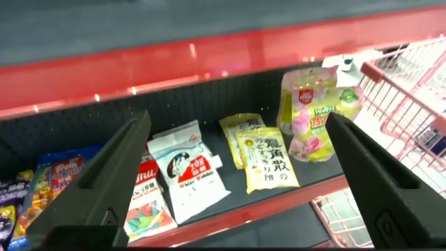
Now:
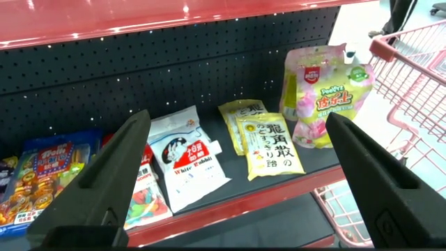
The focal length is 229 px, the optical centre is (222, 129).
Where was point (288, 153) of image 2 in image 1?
[284, 167]
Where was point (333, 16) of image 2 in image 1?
hidden
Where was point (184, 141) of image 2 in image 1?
[187, 156]
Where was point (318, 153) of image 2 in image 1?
[313, 167]
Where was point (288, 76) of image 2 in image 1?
[285, 95]
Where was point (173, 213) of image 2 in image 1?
[177, 224]
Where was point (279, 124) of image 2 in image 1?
[276, 139]
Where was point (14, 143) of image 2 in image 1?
[29, 157]
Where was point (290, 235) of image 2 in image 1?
[288, 241]
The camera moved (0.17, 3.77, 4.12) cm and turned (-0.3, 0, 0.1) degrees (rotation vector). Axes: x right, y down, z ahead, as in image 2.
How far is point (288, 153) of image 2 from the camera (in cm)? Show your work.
Same point in image 1: (284, 167)
Lens distortion: small
With the camera's turn undone = (284, 167) rotated by (0.3, 0, -0.1) degrees = (284, 166)
Disparity in y = 166 - 153 = 13 px
Pixels from centre = 166 - 129 = 37 px
Depth = (focal length * move down - pixels from centre * move ahead) / disparity = (229 * 3.77 - 37 * 4.12) / 13 = (863.33 - 152.44) / 13 = 710.89 / 13 = 54.7 cm
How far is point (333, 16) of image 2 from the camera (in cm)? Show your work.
Same point in image 1: hidden, so can't triangulate
Estimated depth ~ 61.2 cm
